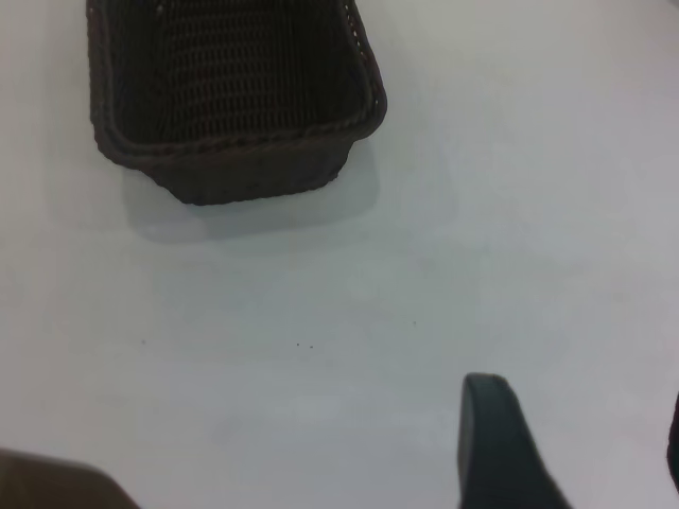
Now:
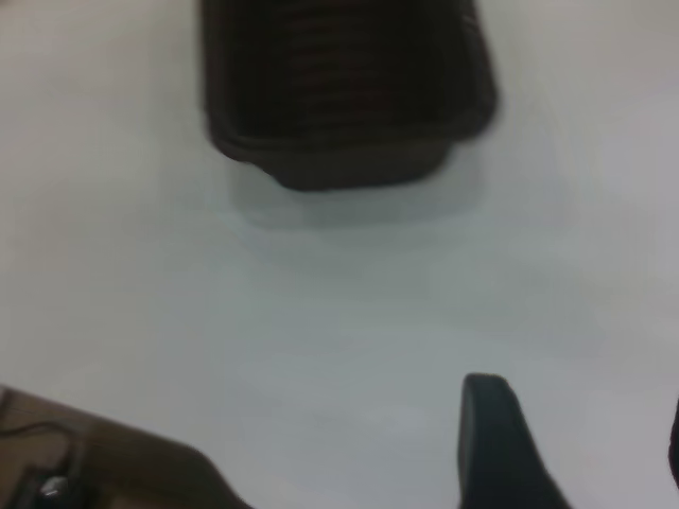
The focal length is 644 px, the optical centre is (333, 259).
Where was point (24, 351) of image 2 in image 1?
out of view
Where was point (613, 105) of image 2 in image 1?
[489, 110]
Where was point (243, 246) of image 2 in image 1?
[142, 262]
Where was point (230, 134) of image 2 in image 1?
[119, 139]
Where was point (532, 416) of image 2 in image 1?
[441, 399]
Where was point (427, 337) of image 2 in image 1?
[335, 334]
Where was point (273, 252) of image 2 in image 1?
[174, 265]
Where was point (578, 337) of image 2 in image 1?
[477, 321]
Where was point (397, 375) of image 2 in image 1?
[308, 374]
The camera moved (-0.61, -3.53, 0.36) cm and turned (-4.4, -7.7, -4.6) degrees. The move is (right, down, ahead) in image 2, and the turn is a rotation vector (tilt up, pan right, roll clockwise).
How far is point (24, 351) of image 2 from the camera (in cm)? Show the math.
Match in image 1: out of view, so can't triangulate
Depth by eye ~ 46.6 cm
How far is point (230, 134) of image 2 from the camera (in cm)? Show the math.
Match in image 1: (119, 139)
Lens distortion: small
With the camera's turn undone = (119, 139) rotated by (4.4, 7.7, 4.6) degrees = (220, 79)
Parallax in y = 79 - 134 = -55 px
Pixels from centre = 79 - 259 = -180 px
Depth = (focal length * move down - pixels from centre * move ahead) / parallax = (644 * (-3.53) - (-180) * 0.36) / (-55) = (-2273.32 - (-64.8)) / (-55) = -2208.52 / (-55) = 40.2 cm
